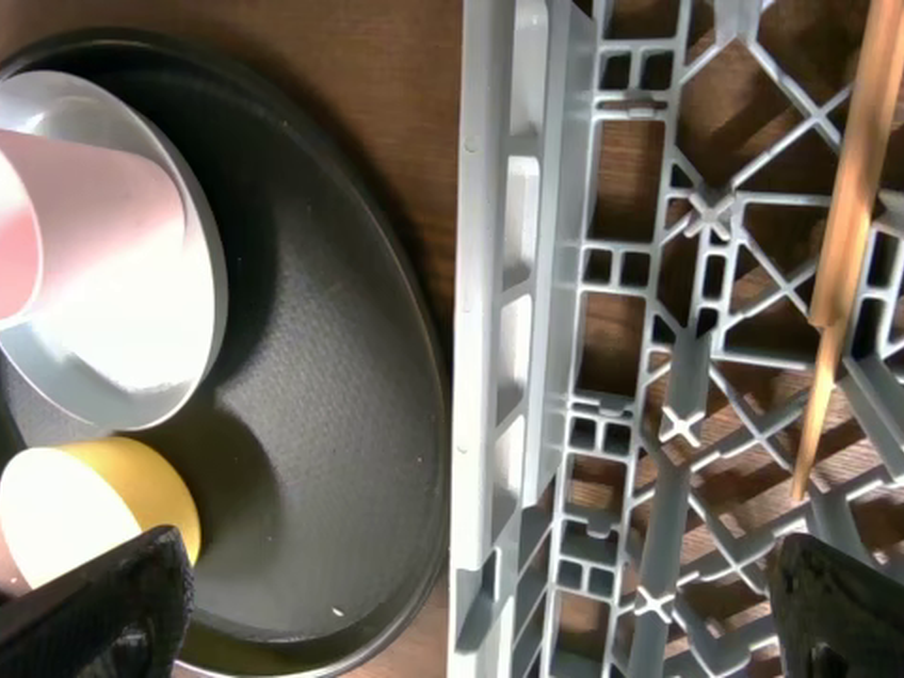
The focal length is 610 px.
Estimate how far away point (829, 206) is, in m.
0.196
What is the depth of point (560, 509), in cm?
25.9
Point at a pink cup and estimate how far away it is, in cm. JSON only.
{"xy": [42, 217], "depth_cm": 22.7}
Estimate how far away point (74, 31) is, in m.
0.288
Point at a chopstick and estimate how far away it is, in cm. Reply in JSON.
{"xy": [887, 40], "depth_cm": 17.1}
